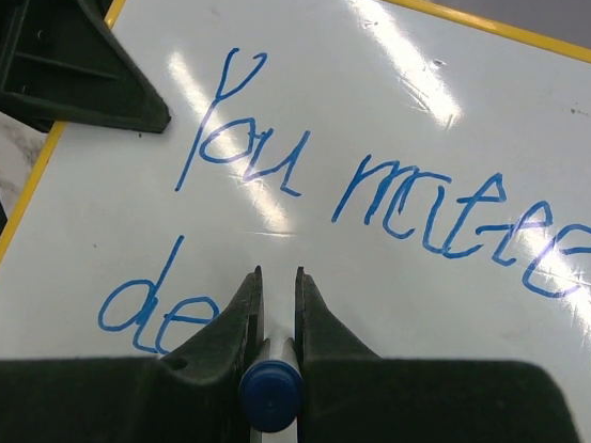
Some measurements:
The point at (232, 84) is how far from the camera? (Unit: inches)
8.4 inches
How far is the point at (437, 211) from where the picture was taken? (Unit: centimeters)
19.1 centimeters
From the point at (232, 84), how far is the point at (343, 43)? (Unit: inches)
2.3 inches
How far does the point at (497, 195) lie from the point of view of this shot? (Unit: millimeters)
189 millimeters
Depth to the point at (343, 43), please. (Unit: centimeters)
20.9 centimeters
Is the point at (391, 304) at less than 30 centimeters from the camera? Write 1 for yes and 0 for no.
1
